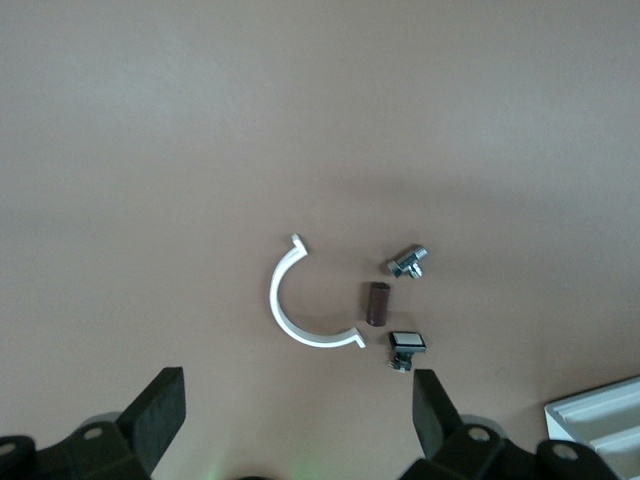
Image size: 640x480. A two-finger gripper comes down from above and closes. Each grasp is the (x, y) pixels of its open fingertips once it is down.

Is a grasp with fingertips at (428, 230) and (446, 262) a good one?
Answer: No

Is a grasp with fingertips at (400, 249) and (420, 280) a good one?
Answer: Yes

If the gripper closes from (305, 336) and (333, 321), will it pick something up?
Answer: No

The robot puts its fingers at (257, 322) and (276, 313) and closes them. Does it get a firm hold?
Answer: No

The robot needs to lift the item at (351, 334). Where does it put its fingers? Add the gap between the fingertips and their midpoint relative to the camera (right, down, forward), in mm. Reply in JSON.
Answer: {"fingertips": [[273, 322], [291, 312]], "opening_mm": 32, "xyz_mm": [-60, 110, 579]}

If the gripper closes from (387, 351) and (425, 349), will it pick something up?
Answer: Yes

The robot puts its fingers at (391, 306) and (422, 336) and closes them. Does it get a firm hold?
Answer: No

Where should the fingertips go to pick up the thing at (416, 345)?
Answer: [[384, 349], [428, 341]]

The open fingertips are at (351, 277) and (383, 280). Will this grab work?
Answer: No

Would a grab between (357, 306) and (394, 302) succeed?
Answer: Yes

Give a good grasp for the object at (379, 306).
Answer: [[360, 301], [391, 302]]

